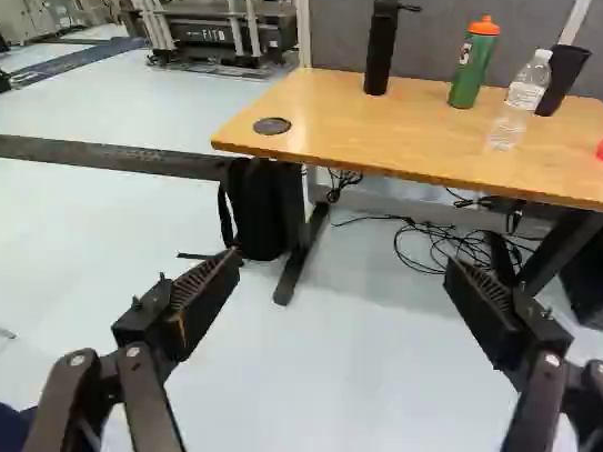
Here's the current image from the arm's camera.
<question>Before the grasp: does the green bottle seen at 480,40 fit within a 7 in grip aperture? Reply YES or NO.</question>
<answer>YES</answer>
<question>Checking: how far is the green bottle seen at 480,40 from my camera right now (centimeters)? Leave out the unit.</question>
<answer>65.1</answer>
